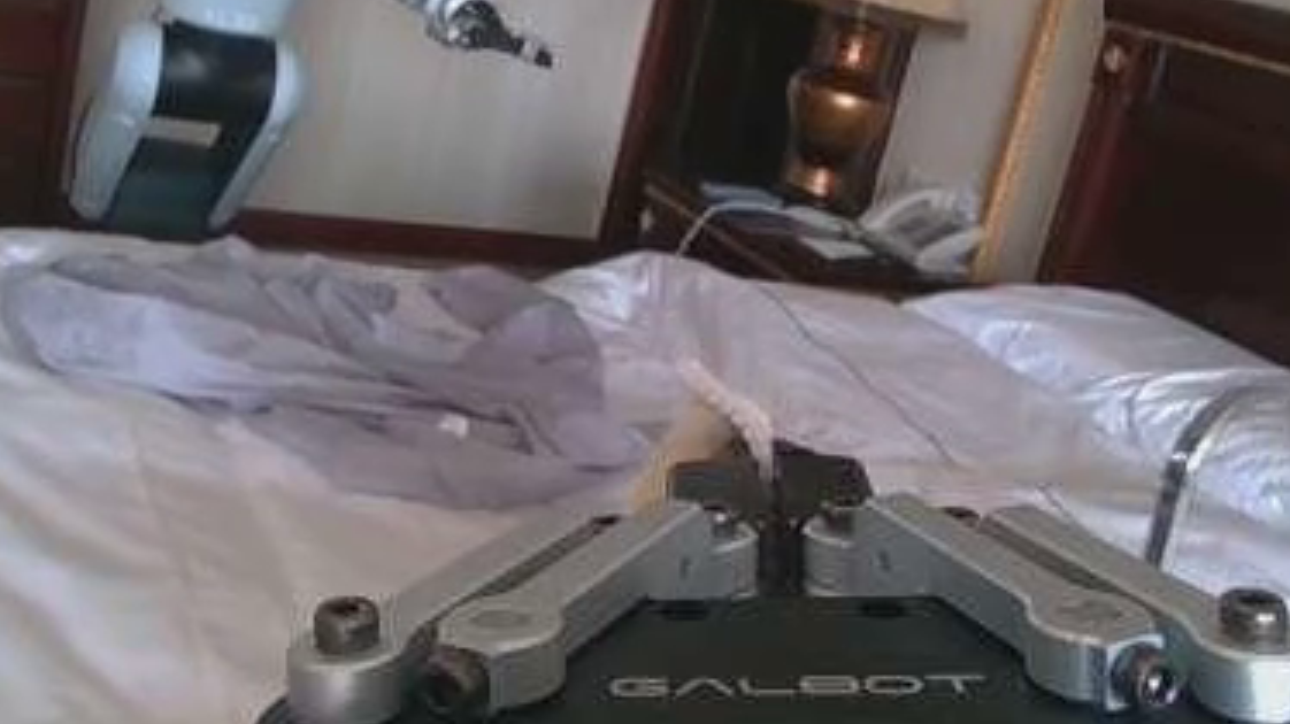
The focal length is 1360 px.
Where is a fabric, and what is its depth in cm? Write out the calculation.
Pixel: (450, 391)
Opposite edges: (24, 341), (601, 401)
Span in pixels = sqrt((601 - 24)**2 + (401 - 341)**2) = 580 px
Physical span ~ 52.5 cm
Depth = focal length * physical span / span in pixels = 1360 * 52.5 / 580 = 123.1 cm
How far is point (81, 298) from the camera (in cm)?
123.2
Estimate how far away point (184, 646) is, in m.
0.855
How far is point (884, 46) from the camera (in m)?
2.827
